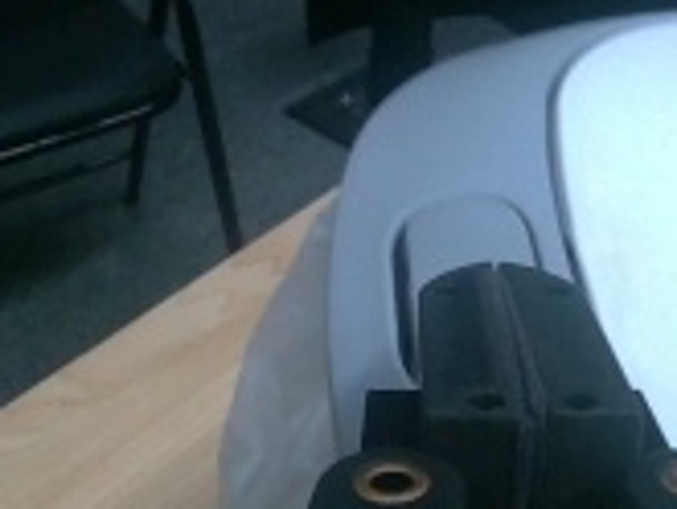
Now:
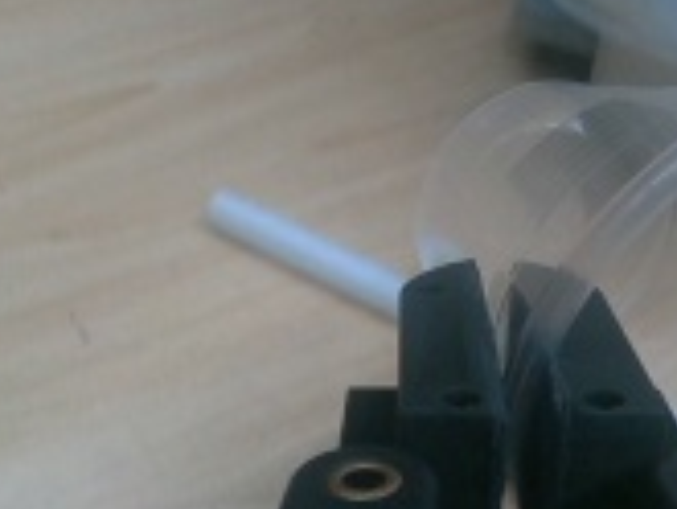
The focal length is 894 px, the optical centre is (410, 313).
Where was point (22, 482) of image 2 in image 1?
out of view
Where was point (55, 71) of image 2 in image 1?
out of view
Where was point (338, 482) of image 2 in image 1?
on the gripper
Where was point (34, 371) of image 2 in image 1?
out of view
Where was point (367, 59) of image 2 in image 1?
out of view
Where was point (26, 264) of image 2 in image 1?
out of view
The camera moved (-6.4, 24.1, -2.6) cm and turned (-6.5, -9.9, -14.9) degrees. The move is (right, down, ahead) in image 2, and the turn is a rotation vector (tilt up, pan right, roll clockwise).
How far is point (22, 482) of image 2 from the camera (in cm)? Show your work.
Match in image 1: out of view, so can't triangulate
Estimated depth ~ 22.0 cm
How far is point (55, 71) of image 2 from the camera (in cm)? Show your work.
Match in image 1: out of view, so can't triangulate
Estimated depth ~ 31.0 cm
